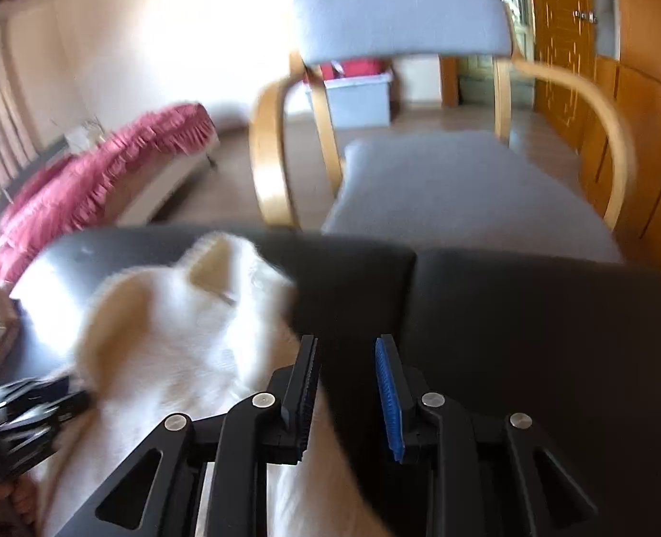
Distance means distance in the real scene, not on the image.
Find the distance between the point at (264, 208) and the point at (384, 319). roughly 17.3cm
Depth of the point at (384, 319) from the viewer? roughly 19.1cm
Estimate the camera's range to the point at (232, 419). roughly 6.8cm
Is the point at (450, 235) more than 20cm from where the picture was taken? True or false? true
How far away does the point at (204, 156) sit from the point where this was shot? roughly 167.8cm
